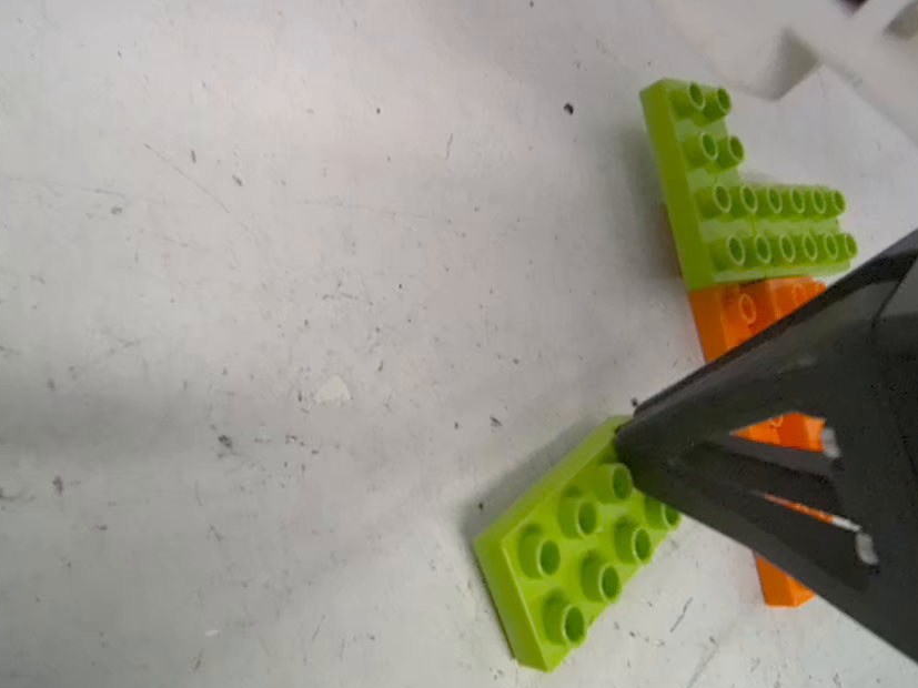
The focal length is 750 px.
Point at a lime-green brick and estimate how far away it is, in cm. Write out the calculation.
Position in the image: (563, 553)
Opposite edges: (529, 493), (620, 593)
Size in the image = √((620 − 529)² + (593 − 493)²) = 135 px
Actual size ≈ 3.4 cm
Depth = focal length × actual size ÷ size in the image = 750 × 3.4 ÷ 135 = 18.9 cm
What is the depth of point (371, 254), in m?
0.178
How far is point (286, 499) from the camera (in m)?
0.152
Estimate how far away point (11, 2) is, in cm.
14.1
